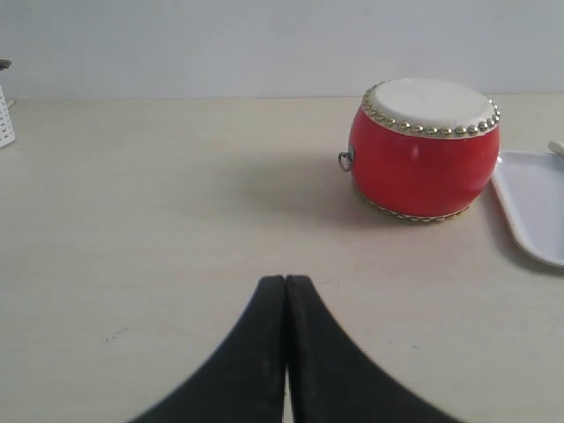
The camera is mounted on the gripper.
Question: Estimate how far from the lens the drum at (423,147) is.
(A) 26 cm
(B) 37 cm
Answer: B

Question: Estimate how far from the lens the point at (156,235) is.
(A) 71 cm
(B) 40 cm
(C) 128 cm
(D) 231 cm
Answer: B

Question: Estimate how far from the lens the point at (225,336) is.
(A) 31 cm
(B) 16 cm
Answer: A

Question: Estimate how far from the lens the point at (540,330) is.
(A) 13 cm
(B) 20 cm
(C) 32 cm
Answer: C

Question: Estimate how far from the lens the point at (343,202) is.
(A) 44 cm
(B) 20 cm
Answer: A

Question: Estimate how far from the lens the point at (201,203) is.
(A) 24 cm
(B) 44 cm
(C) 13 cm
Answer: B

